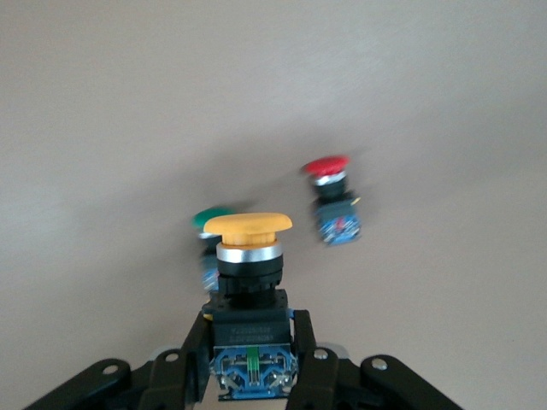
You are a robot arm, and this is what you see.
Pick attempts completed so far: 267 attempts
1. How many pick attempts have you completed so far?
I have completed 267 pick attempts so far.
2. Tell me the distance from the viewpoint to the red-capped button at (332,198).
31.0 centimetres
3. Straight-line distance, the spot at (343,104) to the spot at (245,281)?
22.4 centimetres
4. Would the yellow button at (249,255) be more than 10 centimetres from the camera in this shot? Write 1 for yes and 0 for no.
1
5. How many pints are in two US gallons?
There are 16 US pints in two US gallons.
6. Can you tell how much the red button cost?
No, I can't tell its price from what I see.
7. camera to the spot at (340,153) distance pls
32.1 centimetres
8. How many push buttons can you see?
I can see three push buttons.
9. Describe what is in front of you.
I see push buttons with yellow, red and green caps against a plain, pale grey surface. The yellow one is between my black gripper fingers, and the green one is partly hidden behind it. The red one is off to the right and looks a bit blurry.
